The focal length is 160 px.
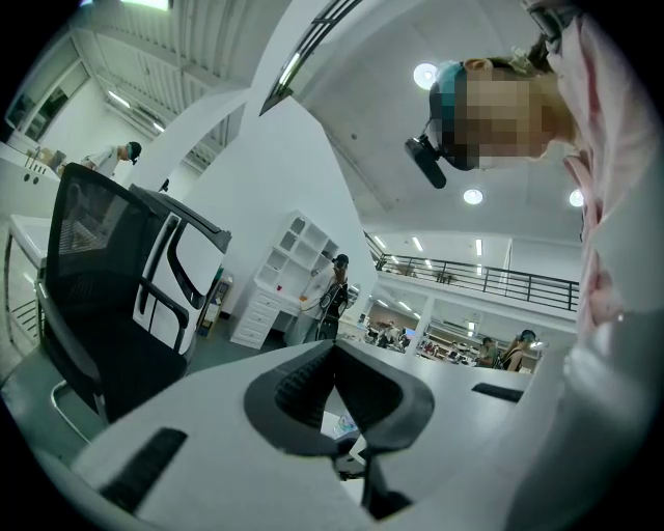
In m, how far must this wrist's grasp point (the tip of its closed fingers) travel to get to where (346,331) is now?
2.920

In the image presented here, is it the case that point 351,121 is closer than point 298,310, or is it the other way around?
point 298,310

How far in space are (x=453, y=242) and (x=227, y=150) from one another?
707.3 cm

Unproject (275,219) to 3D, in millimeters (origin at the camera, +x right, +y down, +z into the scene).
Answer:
(-815, -645, 2167)

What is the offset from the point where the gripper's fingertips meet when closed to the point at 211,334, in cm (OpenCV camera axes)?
(-131.6, 72.4, 125.9)

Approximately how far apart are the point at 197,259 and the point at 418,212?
6623 millimetres

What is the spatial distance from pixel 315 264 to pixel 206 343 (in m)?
1.822

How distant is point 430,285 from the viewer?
4.194 m

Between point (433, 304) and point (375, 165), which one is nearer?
point (433, 304)

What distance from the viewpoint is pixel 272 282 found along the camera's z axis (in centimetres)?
212.4

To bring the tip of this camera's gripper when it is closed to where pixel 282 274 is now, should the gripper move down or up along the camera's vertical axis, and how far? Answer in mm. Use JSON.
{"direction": "down", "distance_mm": 111}

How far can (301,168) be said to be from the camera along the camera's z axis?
2271mm

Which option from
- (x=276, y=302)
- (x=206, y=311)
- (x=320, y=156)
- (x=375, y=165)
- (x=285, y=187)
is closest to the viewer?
(x=206, y=311)

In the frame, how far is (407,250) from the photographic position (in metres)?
6.707

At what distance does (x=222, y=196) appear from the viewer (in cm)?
171.1

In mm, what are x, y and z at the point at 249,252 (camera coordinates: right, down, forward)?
(-1135, -151, 2025)

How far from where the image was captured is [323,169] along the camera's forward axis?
2.498 m

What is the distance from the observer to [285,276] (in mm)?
2308

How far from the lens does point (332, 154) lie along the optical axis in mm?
2572

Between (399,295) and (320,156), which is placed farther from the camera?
(399,295)

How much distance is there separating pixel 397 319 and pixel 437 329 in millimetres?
1461

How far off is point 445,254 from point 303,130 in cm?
662.8

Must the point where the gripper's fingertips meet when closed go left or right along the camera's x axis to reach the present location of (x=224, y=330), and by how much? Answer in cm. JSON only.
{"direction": "left", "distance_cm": 132.9}

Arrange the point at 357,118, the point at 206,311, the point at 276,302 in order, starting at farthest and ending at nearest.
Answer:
the point at 357,118 > the point at 276,302 > the point at 206,311

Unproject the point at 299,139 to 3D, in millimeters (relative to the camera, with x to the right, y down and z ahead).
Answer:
(-528, -2055, 2162)

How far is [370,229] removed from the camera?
7431 mm

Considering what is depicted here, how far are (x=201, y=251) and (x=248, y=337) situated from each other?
1.338 metres
